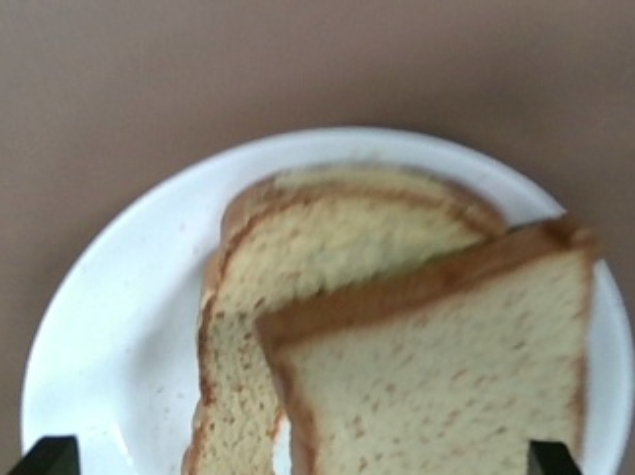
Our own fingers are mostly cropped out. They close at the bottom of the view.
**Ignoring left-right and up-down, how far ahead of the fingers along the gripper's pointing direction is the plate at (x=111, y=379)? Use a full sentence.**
Along the gripper's pointing direction, the plate at (x=111, y=379) lies ahead of the fingertips by 0.108 metres.

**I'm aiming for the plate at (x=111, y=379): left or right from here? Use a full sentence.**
From the hand's current position, the plate at (x=111, y=379) is to the left.

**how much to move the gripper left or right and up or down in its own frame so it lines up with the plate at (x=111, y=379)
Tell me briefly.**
Move 0.078 metres to the left and 0.023 metres down.

